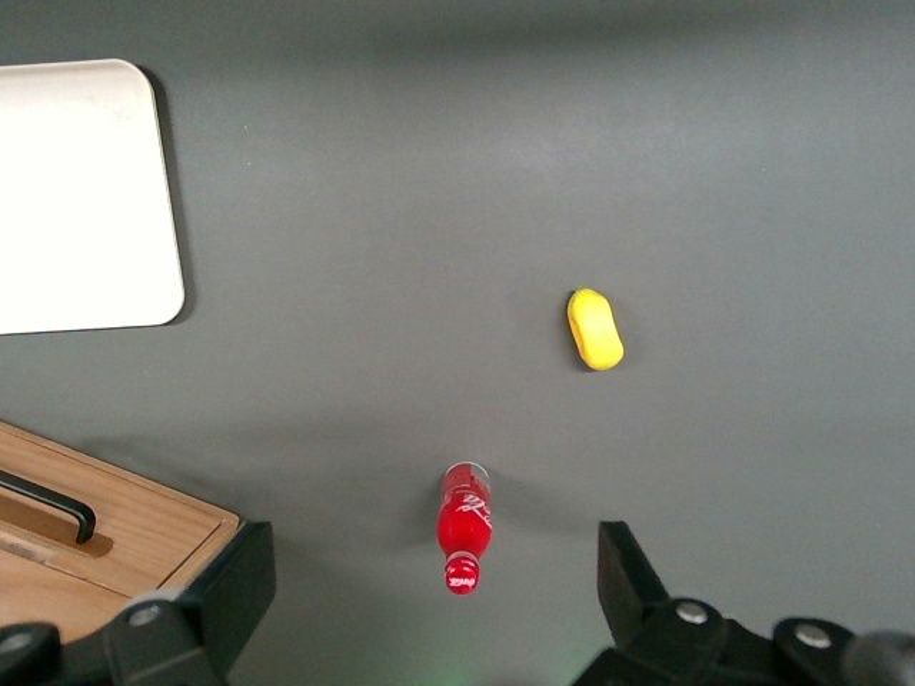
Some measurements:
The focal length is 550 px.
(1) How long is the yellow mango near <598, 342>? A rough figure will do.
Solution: Approx. 86 mm.
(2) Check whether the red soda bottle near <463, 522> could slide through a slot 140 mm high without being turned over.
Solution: No.
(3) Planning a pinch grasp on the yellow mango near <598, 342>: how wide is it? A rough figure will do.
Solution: Approx. 41 mm.
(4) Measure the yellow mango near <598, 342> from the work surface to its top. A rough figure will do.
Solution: Approx. 49 mm.
